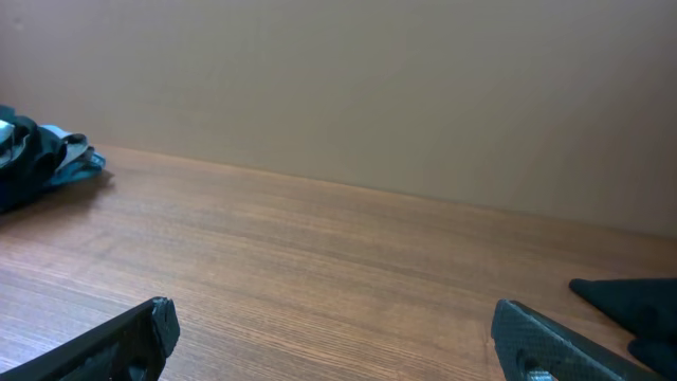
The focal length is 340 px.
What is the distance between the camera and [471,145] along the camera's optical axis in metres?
0.56

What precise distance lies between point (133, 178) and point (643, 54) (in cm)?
80.6

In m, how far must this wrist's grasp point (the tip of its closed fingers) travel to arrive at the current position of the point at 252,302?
0.29

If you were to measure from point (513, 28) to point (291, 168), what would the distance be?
0.42 metres

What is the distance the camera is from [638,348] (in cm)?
32.5

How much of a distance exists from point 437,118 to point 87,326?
0.52 meters

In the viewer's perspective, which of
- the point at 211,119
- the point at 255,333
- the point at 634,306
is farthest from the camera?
the point at 211,119

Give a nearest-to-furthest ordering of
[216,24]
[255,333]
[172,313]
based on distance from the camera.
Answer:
[172,313] < [255,333] < [216,24]

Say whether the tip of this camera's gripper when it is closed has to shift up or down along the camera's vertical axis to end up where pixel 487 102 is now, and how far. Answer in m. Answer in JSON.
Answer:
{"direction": "up", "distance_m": 0.168}

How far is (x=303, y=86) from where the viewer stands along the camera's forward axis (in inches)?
23.26

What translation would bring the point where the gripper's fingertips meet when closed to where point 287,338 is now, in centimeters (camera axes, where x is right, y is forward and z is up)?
(-4.5, 22.6, -10.5)

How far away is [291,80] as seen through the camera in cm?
59.2

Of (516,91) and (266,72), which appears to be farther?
(266,72)

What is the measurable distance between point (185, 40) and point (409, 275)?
1.818 ft

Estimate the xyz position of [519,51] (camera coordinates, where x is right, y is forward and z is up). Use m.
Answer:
(0.263, 0.485, 0.197)

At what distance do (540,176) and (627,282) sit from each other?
192 mm

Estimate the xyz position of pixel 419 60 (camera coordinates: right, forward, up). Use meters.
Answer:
(0.129, 0.526, 0.197)

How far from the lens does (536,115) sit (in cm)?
51.3

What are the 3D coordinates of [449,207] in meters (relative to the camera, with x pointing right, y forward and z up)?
(0.193, 0.582, -0.032)

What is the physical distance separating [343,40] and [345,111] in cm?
11.2

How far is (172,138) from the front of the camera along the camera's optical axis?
2.322ft

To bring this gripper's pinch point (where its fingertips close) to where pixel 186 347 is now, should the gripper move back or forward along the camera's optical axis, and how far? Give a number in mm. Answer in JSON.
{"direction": "forward", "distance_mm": 210}

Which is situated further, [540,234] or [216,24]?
[216,24]

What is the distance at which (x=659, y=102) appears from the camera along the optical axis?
0.47 m

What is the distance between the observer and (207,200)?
0.56m

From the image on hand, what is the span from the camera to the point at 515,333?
0.278 feet

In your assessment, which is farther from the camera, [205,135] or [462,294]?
[205,135]
